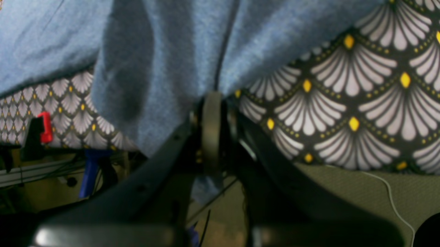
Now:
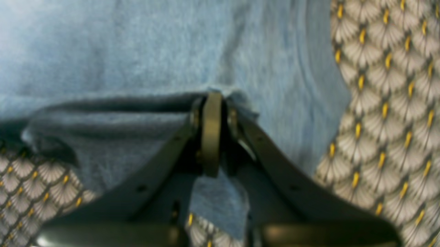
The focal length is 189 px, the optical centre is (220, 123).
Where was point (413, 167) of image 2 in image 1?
out of view
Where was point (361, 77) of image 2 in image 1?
out of view
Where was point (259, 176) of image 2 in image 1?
on the gripper
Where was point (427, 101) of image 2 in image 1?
out of view
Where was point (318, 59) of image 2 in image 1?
out of view
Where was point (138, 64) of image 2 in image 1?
out of view
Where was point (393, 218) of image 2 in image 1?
out of view
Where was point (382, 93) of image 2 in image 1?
out of view
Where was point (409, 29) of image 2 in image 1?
out of view
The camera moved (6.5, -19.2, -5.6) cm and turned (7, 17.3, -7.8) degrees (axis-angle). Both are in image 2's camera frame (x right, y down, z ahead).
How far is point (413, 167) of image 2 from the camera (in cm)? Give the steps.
Same point in image 1: out of view, so can't triangulate
Estimated depth ≈ 15.7 cm
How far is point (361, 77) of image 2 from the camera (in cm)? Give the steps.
Same point in image 1: out of view, so can't triangulate
Estimated depth ≈ 16.8 cm
